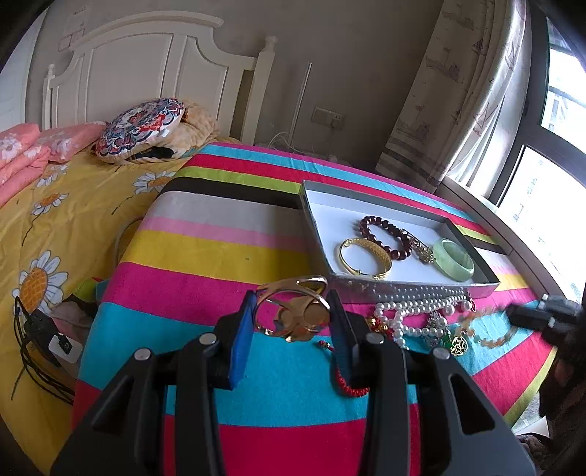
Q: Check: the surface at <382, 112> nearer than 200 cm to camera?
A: yes
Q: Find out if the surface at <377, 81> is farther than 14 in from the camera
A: yes
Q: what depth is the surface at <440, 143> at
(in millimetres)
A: 704 mm
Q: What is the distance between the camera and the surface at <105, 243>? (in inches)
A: 12.7 in
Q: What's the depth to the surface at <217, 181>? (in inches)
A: 11.8 in
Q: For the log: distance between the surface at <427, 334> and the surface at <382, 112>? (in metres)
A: 1.189 m
